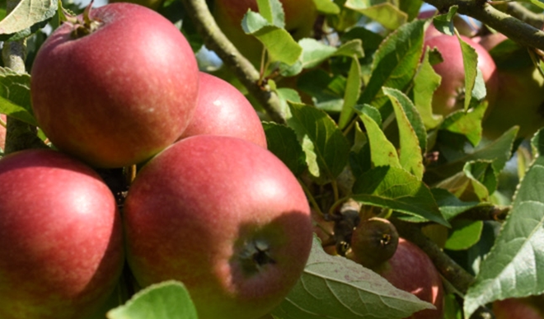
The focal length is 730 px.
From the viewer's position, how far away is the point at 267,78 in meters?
1.47

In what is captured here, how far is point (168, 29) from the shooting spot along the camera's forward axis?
835 mm

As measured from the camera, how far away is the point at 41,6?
869 millimetres

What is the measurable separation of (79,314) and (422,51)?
86 centimetres

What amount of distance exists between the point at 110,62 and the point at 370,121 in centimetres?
46

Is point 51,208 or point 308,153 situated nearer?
point 51,208

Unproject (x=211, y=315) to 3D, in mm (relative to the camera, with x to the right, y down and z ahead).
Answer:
(-64, 165, 772)

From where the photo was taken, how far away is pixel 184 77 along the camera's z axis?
2.65 ft

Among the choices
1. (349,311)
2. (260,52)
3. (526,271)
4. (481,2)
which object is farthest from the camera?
(260,52)

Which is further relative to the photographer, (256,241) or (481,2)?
(481,2)

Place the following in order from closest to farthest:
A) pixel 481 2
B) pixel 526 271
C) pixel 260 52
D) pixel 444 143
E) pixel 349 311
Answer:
pixel 526 271, pixel 349 311, pixel 481 2, pixel 444 143, pixel 260 52

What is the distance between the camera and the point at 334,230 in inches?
47.0

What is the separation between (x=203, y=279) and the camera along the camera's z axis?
73 centimetres

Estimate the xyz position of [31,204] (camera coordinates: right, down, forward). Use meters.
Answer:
(-0.24, 0.04, 0.71)

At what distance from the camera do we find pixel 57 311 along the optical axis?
2.41 feet

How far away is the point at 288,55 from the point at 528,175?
67 centimetres

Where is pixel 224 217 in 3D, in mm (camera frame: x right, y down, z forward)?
(-48, 58, 731)

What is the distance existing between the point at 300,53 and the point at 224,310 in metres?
0.69

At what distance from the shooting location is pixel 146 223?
74cm

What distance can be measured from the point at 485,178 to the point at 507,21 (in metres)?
0.37

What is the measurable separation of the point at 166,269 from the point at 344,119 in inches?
27.0

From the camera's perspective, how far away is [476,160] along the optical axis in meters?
1.24
